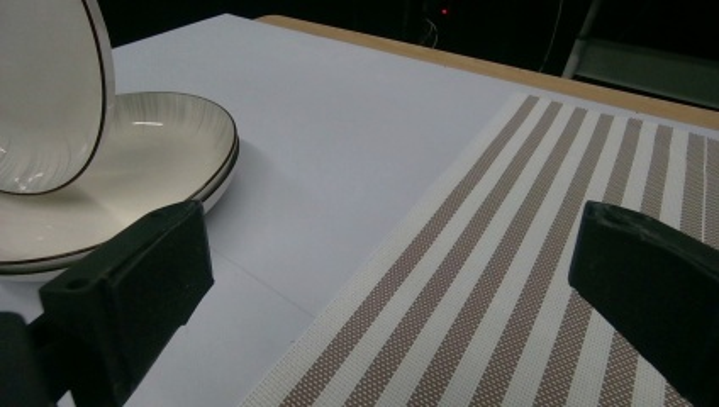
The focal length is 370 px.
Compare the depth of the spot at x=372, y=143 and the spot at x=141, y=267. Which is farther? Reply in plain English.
Checking the spot at x=372, y=143 against the spot at x=141, y=267, the farther from the camera turns out to be the spot at x=372, y=143.
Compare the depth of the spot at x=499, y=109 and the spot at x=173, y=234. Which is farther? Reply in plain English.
Checking the spot at x=499, y=109 against the spot at x=173, y=234, the farther from the camera turns out to be the spot at x=499, y=109.
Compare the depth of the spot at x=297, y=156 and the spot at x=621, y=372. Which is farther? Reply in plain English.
Checking the spot at x=297, y=156 against the spot at x=621, y=372, the farther from the camera turns out to be the spot at x=297, y=156.
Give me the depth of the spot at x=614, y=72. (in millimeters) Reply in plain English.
The spot at x=614, y=72 appears at a camera distance of 1408 mm.
